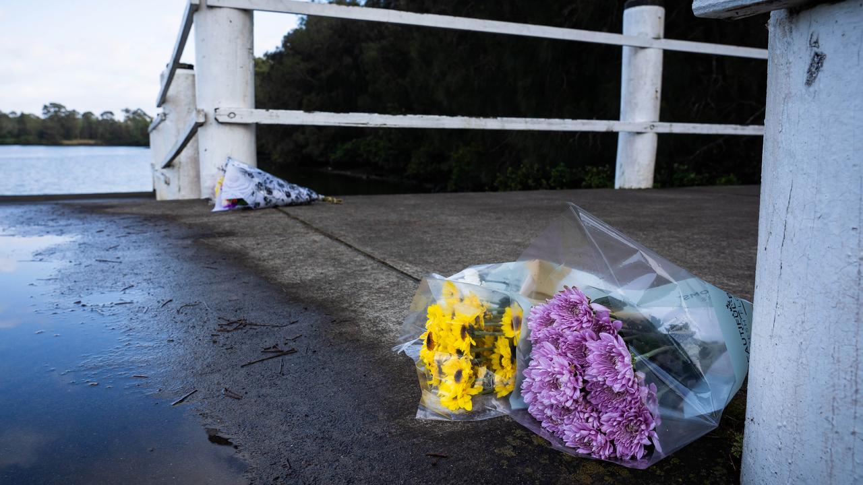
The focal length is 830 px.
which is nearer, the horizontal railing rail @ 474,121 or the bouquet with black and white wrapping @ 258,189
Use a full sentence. Between the horizontal railing rail @ 474,121 and the bouquet with black and white wrapping @ 258,189, the one that comes first in depth is the bouquet with black and white wrapping.
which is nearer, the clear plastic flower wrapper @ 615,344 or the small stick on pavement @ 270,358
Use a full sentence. Between the clear plastic flower wrapper @ 615,344 and the small stick on pavement @ 270,358, the one that comes first in depth is the clear plastic flower wrapper.
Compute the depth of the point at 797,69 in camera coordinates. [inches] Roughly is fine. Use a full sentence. The point at 797,69 appears at a camera distance of 43 in.
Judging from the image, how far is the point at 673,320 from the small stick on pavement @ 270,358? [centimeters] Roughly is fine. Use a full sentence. The point at 673,320 and the small stick on pavement @ 270,358 sit about 69 cm from each other.
